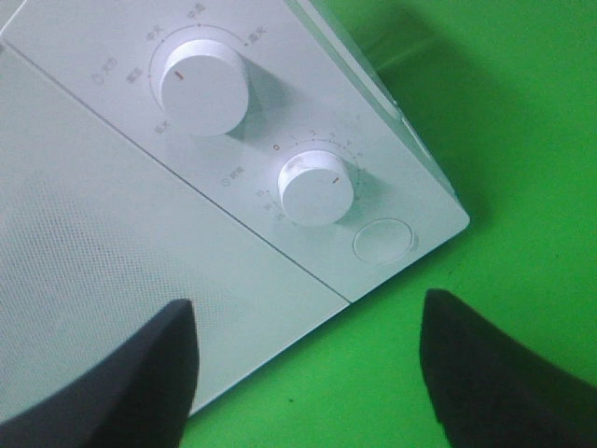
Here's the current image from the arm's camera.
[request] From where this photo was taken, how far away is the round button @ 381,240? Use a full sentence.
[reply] Along the camera's viewing axis, the round button @ 381,240 is 27.2 cm out.
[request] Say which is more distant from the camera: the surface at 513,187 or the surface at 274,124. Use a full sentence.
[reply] Between the surface at 513,187 and the surface at 274,124, the object deeper in the scene is the surface at 513,187.
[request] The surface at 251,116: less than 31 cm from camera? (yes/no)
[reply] yes
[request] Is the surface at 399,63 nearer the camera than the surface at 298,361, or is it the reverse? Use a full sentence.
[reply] Looking at the surface at 399,63 and the surface at 298,361, what sits nearer the lens is the surface at 298,361.
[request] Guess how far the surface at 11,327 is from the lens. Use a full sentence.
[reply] In camera coordinates, the surface at 11,327 has a depth of 27.0 cm.
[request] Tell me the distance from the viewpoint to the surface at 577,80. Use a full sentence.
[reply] Looking through the camera, the surface at 577,80 is about 30.9 cm away.
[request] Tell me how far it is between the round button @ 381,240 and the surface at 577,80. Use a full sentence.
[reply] A straight line from the round button @ 381,240 to the surface at 577,80 would be 17.3 cm long.
